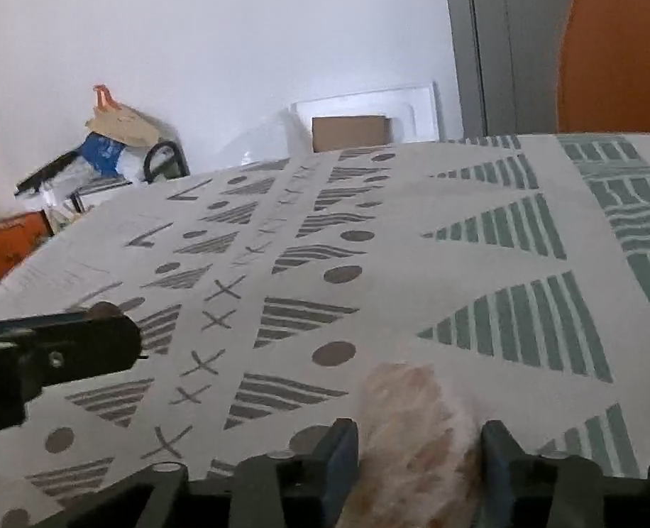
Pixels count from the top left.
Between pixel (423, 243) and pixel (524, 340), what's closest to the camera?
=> pixel (524, 340)
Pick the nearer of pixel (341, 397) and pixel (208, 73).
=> pixel (341, 397)
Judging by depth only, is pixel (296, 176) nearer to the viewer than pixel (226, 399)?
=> nope
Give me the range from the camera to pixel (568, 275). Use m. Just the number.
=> 0.226
